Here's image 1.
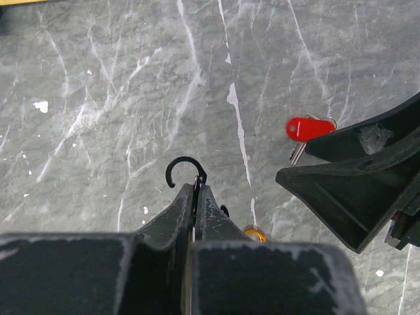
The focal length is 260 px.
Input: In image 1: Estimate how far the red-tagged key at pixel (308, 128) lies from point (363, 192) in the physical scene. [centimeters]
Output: About 9.8 cm.
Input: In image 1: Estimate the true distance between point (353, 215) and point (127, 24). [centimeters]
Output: About 25.2 cm, straight-line.
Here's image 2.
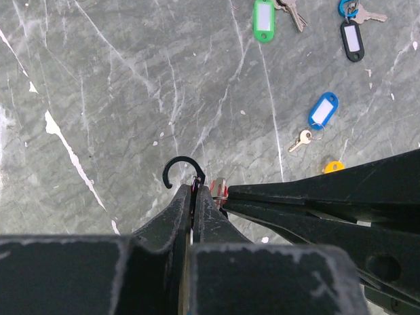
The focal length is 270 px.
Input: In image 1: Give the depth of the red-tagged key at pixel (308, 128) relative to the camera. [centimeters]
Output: Roughly 24.6 cm from the viewpoint.
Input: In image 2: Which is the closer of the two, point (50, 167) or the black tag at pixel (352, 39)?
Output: point (50, 167)
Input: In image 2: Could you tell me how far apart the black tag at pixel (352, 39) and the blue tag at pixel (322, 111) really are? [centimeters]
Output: That's roughly 9.6 cm.
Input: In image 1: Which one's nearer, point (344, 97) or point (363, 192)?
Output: It's point (363, 192).
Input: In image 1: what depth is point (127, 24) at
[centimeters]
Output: Roughly 24.4 cm.
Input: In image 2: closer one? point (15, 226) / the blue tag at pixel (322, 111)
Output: Pretty sure it's point (15, 226).
